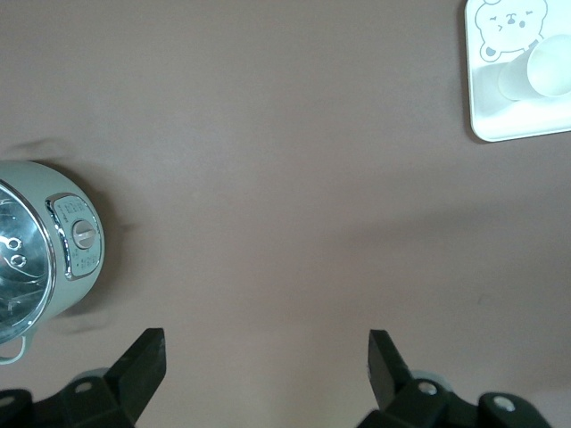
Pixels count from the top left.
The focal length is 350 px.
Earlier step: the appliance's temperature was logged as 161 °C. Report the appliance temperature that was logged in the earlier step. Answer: 161 °C
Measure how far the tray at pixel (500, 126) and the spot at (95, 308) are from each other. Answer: 717 mm
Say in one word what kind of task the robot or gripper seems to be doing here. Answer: Manipulation
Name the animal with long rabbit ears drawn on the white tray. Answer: The animal drawn on the tray looks like a bear with short round ears, not a rabbit.
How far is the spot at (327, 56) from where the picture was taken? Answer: 513 mm
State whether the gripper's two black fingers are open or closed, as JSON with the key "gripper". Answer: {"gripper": "open"}
